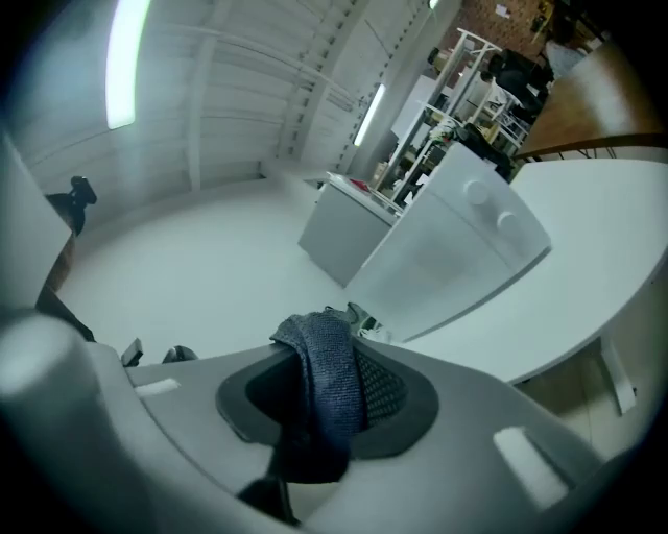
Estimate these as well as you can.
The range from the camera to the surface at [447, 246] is 0.27 m.
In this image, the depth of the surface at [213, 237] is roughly 0.98 m.
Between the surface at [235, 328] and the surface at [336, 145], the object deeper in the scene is the surface at [336, 145].
